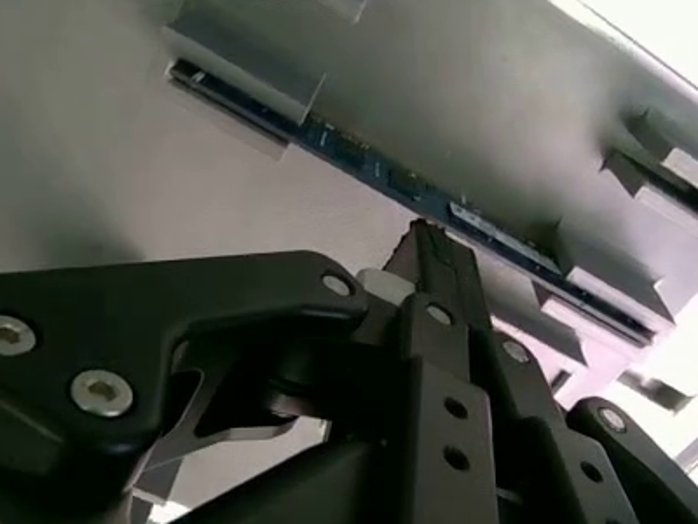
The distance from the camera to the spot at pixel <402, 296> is fourteen centimetres.
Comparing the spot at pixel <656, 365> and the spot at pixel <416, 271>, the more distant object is the spot at pixel <656, 365>.
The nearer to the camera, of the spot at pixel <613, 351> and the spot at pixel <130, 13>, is the spot at pixel <130, 13>.
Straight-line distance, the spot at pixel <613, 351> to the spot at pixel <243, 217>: twelve centimetres.
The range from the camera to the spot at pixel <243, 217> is twenty centimetres.
